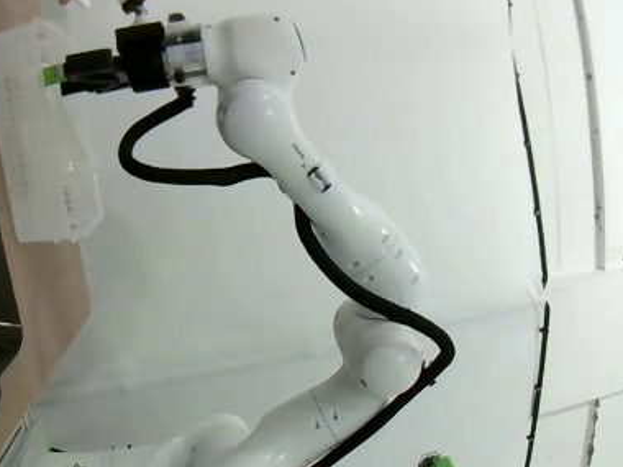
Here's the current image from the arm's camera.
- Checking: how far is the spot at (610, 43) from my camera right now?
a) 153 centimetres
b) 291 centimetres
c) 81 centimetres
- a
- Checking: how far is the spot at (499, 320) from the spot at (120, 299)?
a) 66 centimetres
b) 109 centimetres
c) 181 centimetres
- b
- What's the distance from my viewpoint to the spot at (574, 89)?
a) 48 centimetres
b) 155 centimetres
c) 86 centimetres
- b
